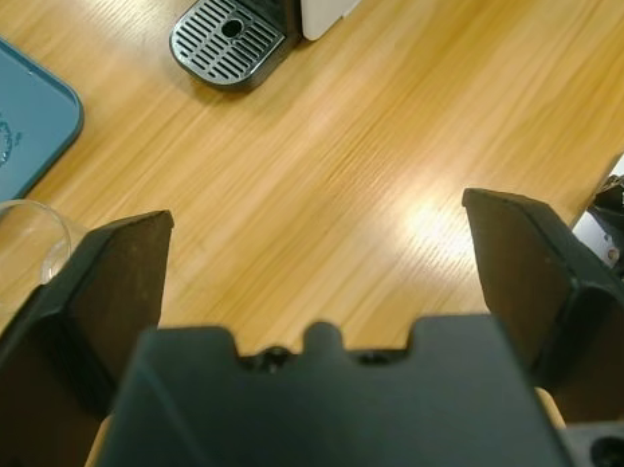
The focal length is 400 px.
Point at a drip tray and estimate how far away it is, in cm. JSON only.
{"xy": [223, 43], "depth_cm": 33.8}
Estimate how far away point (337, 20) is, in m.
0.371
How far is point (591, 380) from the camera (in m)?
0.078
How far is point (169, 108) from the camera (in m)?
0.353
